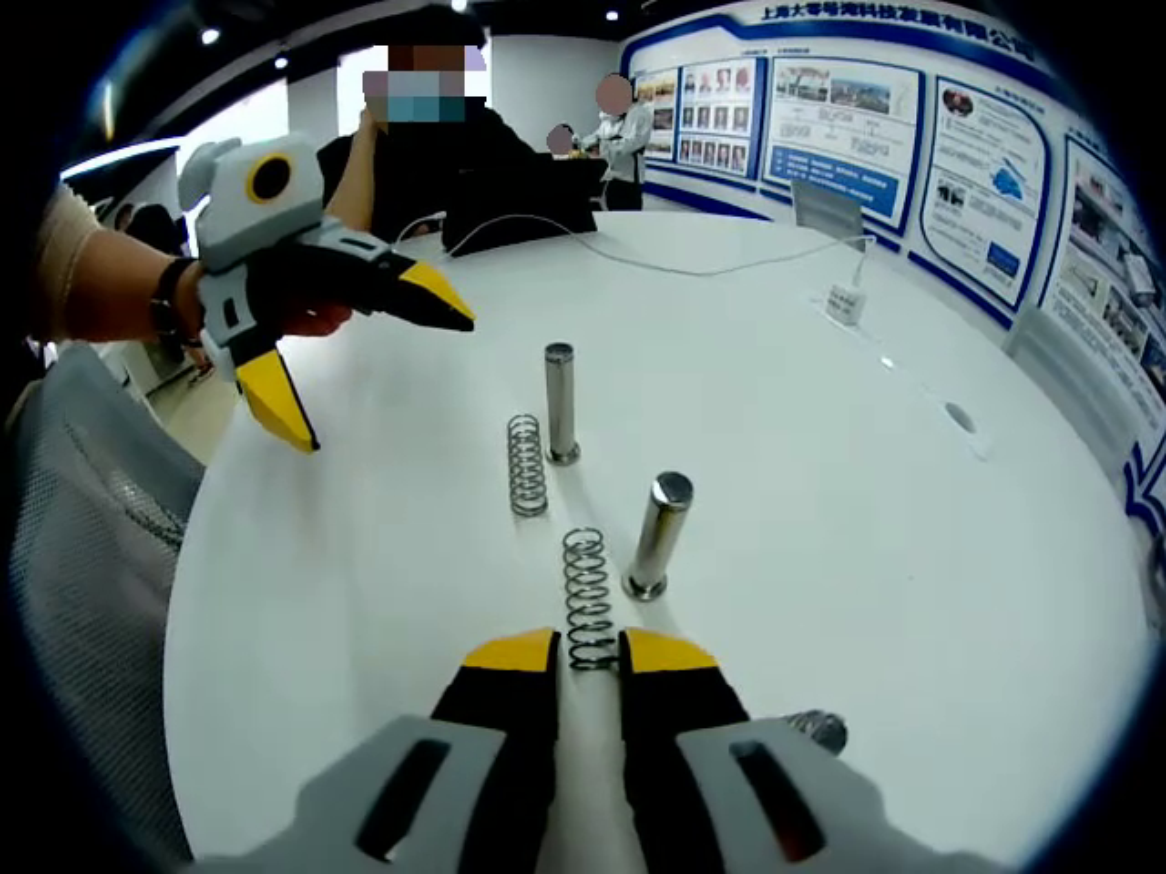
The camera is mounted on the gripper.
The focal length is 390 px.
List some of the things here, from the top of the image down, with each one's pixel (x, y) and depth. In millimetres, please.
- black laptop: [560, 190], 458 mm
- gray mesh chair: [837, 215], 1078 mm
- white power adapter: [846, 303], 308 mm
- silver metal pin: [563, 450], 179 mm
- metal spring: [527, 481], 168 mm
- silver metal pin: [671, 494], 97 mm
- metal spring: [593, 643], 122 mm

